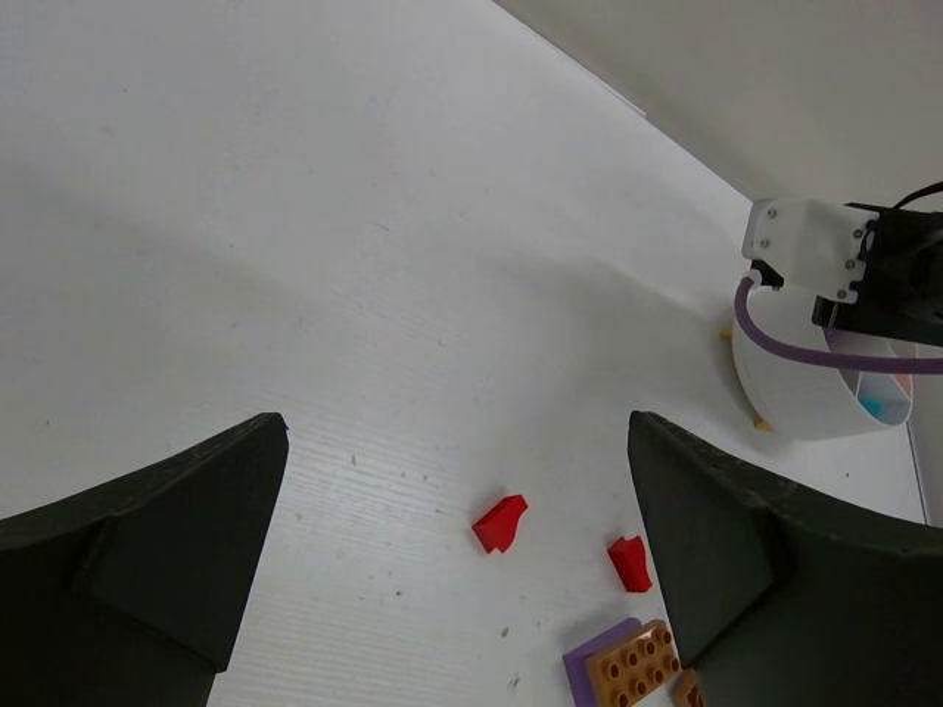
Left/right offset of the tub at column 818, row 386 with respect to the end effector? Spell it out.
Right twenty-eight centimetres.
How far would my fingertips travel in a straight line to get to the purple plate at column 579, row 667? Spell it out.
Twenty-five centimetres.
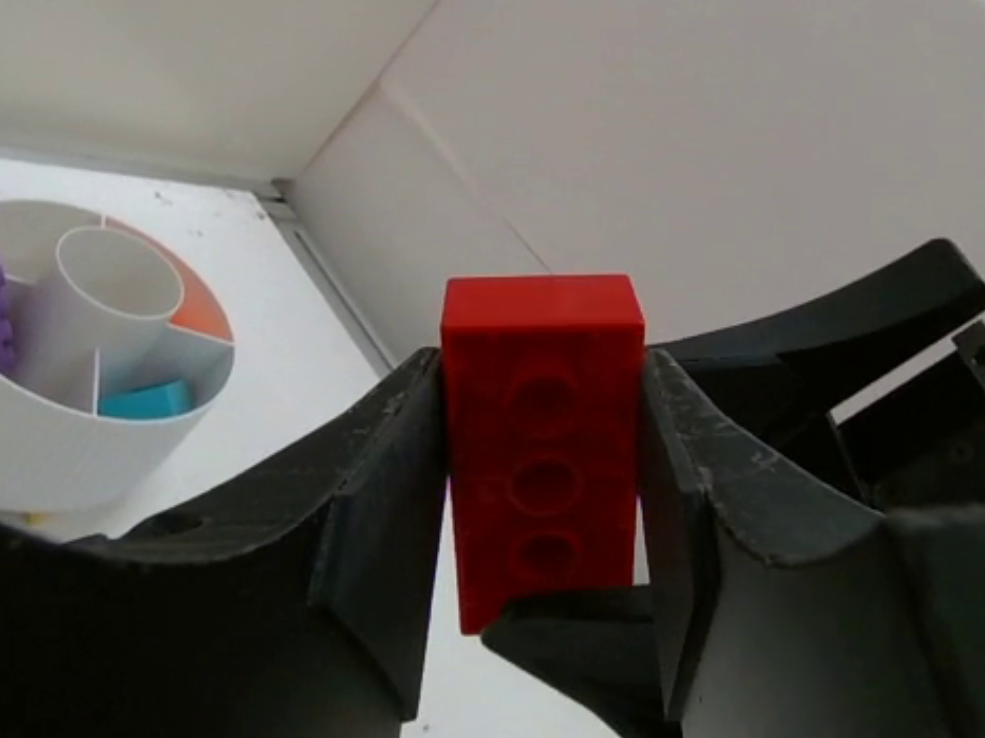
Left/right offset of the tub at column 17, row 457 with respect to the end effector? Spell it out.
Left twenty-four centimetres.
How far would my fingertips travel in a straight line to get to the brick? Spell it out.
Two centimetres.
